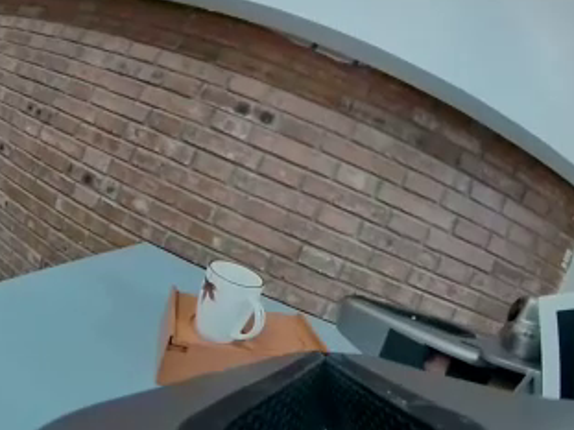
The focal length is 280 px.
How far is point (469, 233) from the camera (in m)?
0.706
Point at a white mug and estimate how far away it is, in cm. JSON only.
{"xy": [231, 290], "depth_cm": 31.2}
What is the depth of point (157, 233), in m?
0.705
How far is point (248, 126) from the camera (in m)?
0.688
